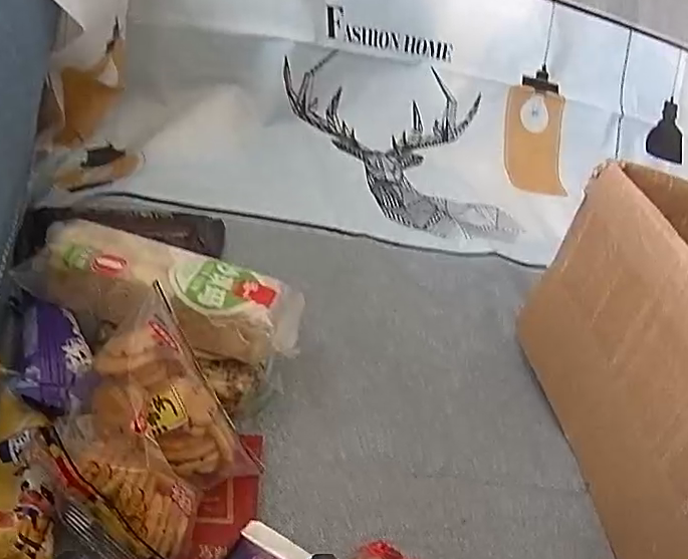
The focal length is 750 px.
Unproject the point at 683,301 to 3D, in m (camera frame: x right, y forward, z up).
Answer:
(0.161, 0.327, -0.005)

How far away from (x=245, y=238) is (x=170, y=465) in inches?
8.58

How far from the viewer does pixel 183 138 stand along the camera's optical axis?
529mm

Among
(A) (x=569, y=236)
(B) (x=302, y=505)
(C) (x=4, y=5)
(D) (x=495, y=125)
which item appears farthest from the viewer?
(D) (x=495, y=125)

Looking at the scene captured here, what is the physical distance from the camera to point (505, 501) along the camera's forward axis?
13.41 inches

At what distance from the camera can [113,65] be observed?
508mm

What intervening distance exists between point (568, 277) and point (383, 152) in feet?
0.818

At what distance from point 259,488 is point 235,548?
4.7 centimetres

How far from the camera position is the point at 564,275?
427 mm

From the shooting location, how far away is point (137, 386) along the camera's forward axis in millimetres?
252

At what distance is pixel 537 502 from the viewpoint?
34.7 centimetres

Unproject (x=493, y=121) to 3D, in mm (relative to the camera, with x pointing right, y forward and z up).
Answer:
(140, 670, 146)

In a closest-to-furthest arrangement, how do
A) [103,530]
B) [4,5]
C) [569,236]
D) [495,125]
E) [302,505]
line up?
[103,530] < [302,505] < [4,5] < [569,236] < [495,125]

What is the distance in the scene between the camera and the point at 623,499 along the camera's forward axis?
342mm

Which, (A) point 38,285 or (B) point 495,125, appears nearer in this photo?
(A) point 38,285

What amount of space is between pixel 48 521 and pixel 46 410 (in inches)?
2.03

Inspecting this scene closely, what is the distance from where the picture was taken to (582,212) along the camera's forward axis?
41.9 cm

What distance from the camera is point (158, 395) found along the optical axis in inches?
10.14

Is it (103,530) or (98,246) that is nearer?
(103,530)

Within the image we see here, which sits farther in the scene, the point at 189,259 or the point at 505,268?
the point at 505,268

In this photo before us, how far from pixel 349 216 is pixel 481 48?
0.797 feet

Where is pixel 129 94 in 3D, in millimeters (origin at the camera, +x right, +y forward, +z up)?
(-161, 552, 147)

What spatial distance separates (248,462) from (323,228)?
23.1cm
